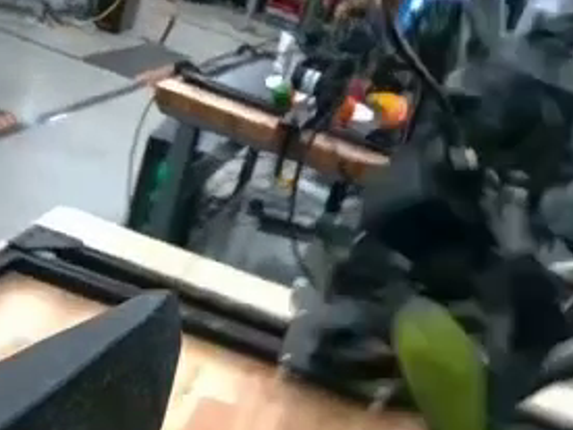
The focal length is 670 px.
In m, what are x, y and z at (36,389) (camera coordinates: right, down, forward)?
(-0.026, 0.018, 0.074)

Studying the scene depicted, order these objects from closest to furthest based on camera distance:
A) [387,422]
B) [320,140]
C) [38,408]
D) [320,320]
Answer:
[38,408], [387,422], [320,320], [320,140]

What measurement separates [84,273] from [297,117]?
111.7 cm

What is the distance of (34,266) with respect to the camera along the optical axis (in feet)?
2.488

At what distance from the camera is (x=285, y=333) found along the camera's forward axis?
0.778 meters

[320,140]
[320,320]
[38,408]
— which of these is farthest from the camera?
[320,140]

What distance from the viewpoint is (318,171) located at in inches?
69.09

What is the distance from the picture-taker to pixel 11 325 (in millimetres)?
670

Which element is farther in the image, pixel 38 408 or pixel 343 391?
pixel 343 391

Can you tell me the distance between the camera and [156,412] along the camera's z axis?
10.0 cm

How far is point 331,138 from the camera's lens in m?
1.819

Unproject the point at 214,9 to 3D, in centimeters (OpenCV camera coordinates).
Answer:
(-53.4, -158.2, 525.9)

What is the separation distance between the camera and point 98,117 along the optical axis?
13.431ft

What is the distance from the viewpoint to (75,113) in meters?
4.024

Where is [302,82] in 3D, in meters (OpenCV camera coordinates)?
(0.048, -0.369, 1.873)

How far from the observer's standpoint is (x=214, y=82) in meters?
1.942

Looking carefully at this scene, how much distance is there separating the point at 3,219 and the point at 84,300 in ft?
6.967

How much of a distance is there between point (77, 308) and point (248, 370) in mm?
187

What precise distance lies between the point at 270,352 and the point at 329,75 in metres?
1.189

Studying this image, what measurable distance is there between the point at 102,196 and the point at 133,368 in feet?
10.373

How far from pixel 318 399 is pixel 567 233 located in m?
0.422

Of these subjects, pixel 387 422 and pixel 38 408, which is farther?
pixel 387 422

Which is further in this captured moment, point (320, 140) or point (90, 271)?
point (320, 140)
